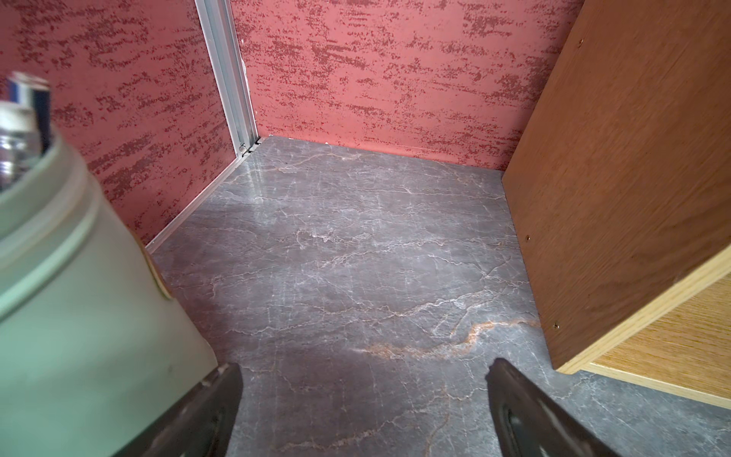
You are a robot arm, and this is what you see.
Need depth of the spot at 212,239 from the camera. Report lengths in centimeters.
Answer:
27.0
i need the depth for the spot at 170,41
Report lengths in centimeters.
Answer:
30.9
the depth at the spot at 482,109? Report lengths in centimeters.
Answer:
38.6
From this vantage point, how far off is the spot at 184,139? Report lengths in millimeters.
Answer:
355
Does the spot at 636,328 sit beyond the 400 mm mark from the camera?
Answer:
No
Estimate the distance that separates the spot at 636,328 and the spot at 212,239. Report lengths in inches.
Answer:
13.6
